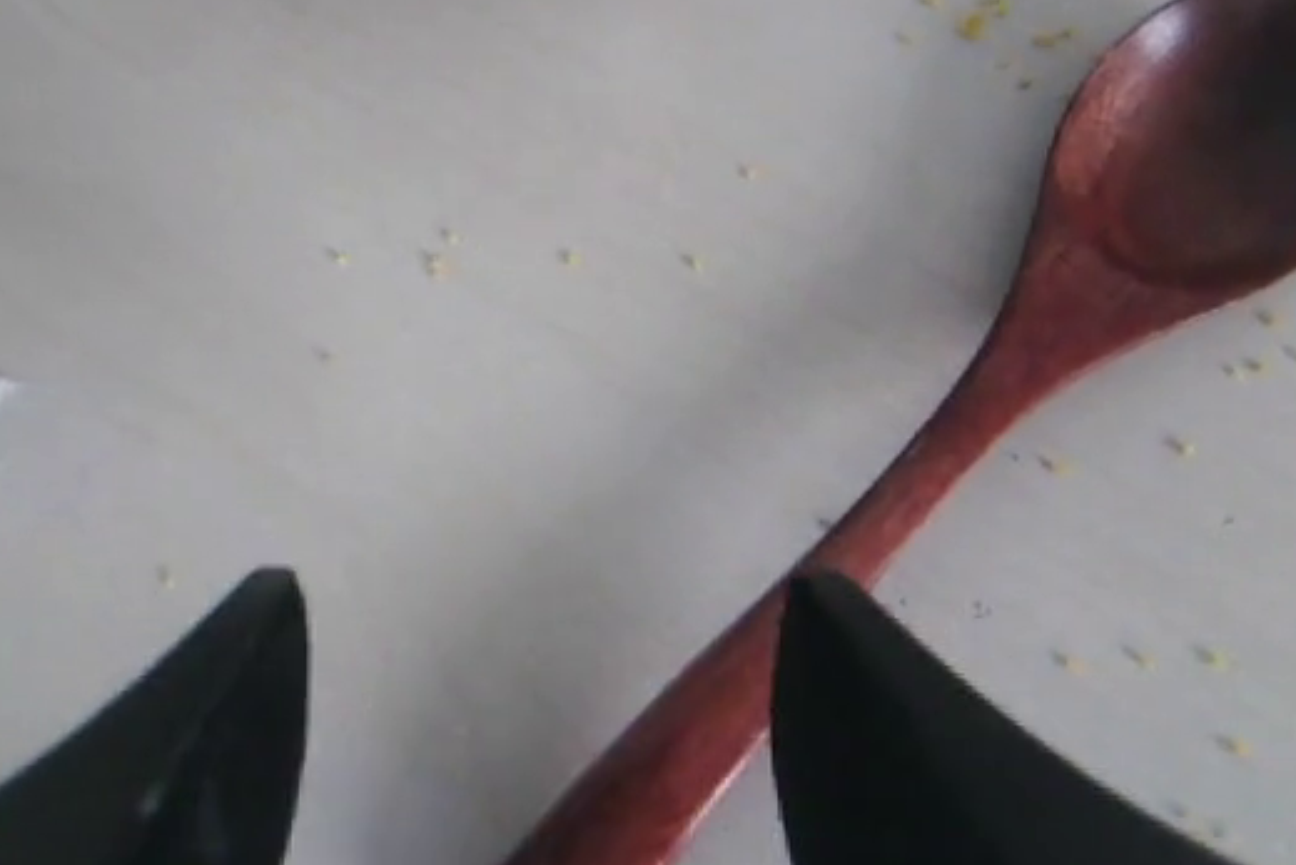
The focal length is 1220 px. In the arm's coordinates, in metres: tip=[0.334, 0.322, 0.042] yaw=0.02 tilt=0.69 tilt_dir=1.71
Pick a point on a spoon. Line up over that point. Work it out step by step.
Spoon: at (1200, 155)
Going straight down, the gripper lands at: (576, 679)
Gap right in the image ≈ 0.089 m
Gap up in the image ≈ 0.071 m
Image right, in the arm's axes = (cos(yaw), sin(yaw)) = (cos(0.02), sin(0.02)) = (1.000, 0.020)
Image up, in the arm's axes = (-sin(yaw), cos(yaw)) = (-0.020, 1.000)
Move = gap right × image right + gap up × image up = 0.089 × (1.000, 0.020) + 0.071 × (-0.020, 1.000) = (0.088, 0.073) m
Target = tip + move = (0.334, 0.322) + (0.088, 0.073) = (0.422, 0.395) m
Distance to move = √(0.088² + 0.073²) = 0.114 m
Lined up to begin with (within 0.02 m)? 0.114 ≥ 0.02, so no
